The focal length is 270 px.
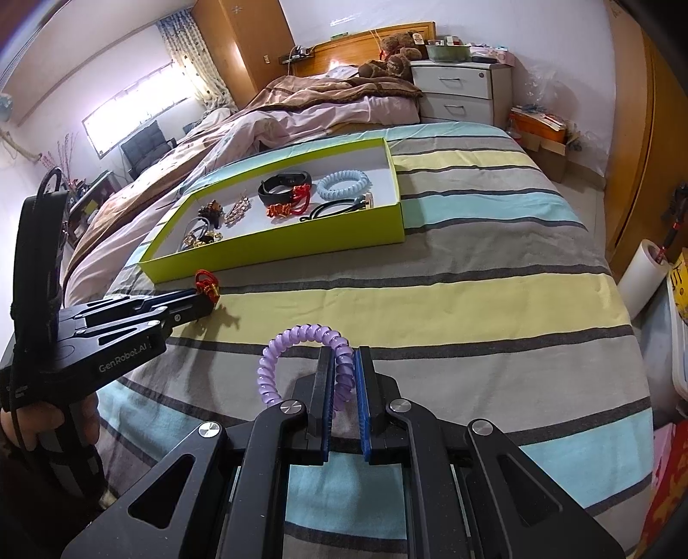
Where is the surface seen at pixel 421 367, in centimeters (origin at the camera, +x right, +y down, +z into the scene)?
(4.1, 4.1, 13.0)

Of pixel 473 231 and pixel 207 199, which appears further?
pixel 207 199

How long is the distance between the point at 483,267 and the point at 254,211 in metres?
0.239

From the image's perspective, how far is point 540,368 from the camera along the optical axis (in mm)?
107

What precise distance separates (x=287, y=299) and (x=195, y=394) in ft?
0.310

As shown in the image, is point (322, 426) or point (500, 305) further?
point (500, 305)

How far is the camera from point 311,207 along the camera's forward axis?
0.828 feet

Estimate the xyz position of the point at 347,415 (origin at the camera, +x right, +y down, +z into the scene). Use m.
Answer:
(0.003, 0.064, 0.122)

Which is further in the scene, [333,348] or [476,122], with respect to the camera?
[476,122]

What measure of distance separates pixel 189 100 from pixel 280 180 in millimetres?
2929

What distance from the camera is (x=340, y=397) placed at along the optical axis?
4.62 inches

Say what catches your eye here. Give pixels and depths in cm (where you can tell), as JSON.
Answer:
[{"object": "lime-green tray", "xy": [275, 254], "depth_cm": 20.7}, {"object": "purple coil hair tie", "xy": [297, 357]}]

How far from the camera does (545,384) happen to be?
101 millimetres

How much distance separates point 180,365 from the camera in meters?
0.170

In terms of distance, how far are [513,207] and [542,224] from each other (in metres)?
0.031

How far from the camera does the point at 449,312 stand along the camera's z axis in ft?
0.477

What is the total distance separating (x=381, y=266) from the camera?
0.181 metres

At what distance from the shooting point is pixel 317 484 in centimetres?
10.1
